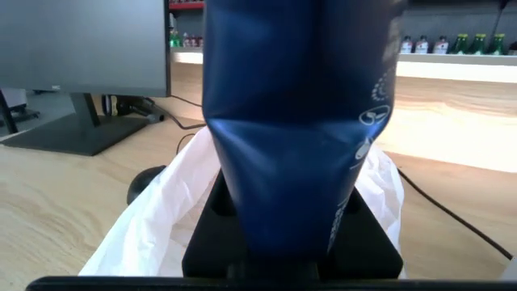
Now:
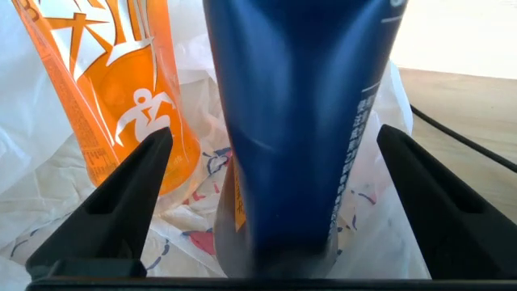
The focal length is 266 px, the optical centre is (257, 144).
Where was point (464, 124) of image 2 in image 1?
[459, 203]
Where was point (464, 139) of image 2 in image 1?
[454, 213]
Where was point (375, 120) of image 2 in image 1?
[384, 195]
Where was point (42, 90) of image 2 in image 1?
[205, 165]
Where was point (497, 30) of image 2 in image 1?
[484, 138]
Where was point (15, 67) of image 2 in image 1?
[202, 155]
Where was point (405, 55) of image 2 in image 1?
[419, 150]
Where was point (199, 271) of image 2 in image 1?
hidden
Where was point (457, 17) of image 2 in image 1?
[453, 128]
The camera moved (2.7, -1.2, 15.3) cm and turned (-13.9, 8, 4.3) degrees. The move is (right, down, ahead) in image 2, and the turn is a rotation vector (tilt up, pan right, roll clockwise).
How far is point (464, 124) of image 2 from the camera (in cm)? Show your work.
Match in image 1: (459, 203)
Lens distortion: small
Without the rotation = (459, 203) rotated by (13.9, -8, -4.3) degrees = (404, 123)
Parallax in x = 404 - 464 = -60 px
Pixels from centre = 404 - 257 = 147 px
Depth = (focal length × move right - pixels from centre × move ahead) / parallax = (266 × 2.7 - 147 × 15.3) / (-60) = (718.2 - 2249.1) / (-60) = -1530.9 / (-60) = 25.5 cm
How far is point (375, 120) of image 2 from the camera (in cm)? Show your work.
Match in image 1: (384, 195)
Lens distortion: small
Without the rotation = (384, 195) rotated by (13.9, -8, -4.3) degrees = (341, 121)
Parallax in x = 341 - 375 = -34 px
Pixels from centre = 341 - 257 = 84 px
Depth = (focal length × move right - pixels from centre × move ahead) / parallax = (266 × 2.7 - 84 × 15.3) / (-34) = (718.2 - 1285.2) / (-34) = -567 / (-34) = 16.7 cm
